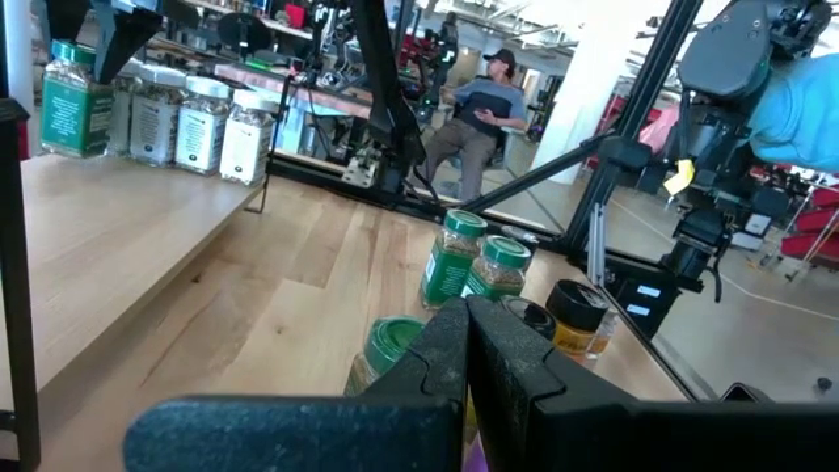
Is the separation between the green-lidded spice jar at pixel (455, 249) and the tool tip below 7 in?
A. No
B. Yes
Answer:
A
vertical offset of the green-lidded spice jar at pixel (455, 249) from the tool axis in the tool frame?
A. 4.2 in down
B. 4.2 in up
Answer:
A
